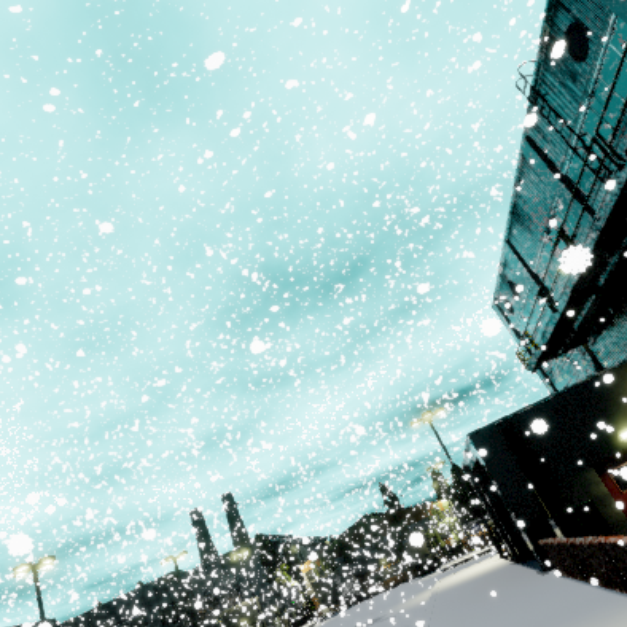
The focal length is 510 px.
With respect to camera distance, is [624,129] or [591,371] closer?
[624,129]

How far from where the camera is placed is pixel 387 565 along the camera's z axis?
231 feet

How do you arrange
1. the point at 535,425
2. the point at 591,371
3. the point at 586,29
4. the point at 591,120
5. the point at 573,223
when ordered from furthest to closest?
the point at 591,371, the point at 573,223, the point at 591,120, the point at 586,29, the point at 535,425

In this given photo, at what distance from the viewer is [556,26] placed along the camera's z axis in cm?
1797

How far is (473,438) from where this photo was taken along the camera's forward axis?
1795 centimetres

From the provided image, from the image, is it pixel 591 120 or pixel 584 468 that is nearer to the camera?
pixel 584 468

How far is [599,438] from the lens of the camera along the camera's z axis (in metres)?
17.2

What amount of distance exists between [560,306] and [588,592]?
36.0ft

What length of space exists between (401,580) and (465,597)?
5835 centimetres

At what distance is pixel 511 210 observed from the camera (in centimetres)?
2716

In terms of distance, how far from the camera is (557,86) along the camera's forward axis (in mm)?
19272

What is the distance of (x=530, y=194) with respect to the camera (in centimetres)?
2478

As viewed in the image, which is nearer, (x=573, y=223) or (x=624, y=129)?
(x=624, y=129)

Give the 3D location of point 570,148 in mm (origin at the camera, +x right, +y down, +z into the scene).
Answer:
(9450, -5903, 20187)

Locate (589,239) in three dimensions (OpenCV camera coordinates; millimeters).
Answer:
(7764, -1955, 15155)

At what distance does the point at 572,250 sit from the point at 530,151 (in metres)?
22.5

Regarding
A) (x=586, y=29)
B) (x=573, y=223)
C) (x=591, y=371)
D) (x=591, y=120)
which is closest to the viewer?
(x=586, y=29)

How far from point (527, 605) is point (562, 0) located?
17461mm

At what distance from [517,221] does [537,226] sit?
6.23 feet

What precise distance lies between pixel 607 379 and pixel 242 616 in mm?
56486

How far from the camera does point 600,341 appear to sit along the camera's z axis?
2464cm

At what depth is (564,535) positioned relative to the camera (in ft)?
50.0

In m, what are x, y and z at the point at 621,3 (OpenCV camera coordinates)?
(7.99, -7.93, 14.75)
